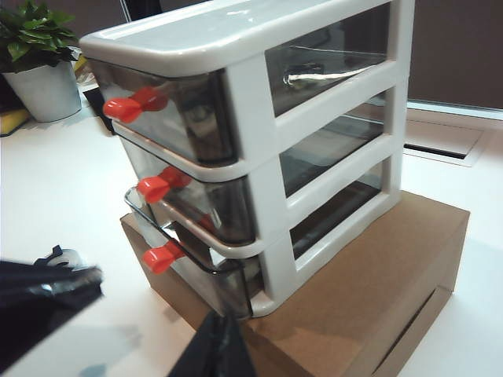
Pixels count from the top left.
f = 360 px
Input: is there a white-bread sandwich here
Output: No.
Input: Give a pixel on a cardboard box, and its distance along the optical axis in centimeters.
Output: (369, 298), 21.4 centimeters
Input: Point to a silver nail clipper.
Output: Not in this picture.
